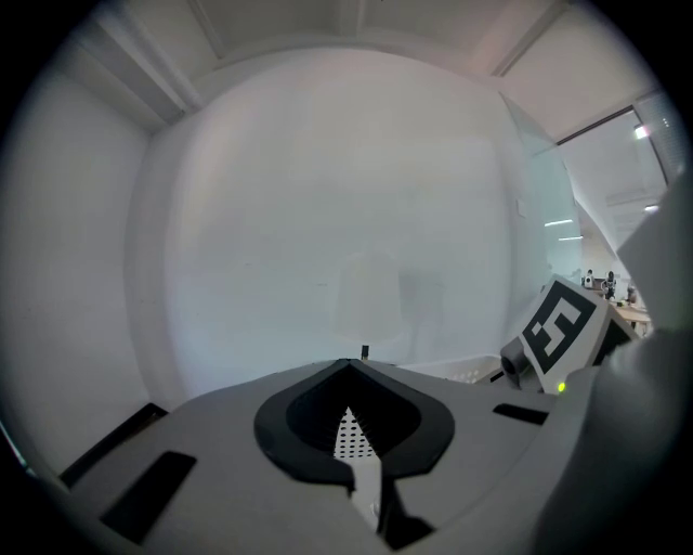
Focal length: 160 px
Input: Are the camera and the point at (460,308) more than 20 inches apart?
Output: yes
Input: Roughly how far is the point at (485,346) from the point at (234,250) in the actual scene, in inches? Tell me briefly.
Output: ~47.3 inches
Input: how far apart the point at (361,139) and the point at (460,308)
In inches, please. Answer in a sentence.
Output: It comes to 32.1 inches.
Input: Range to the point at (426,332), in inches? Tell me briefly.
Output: Around 23.8 inches.
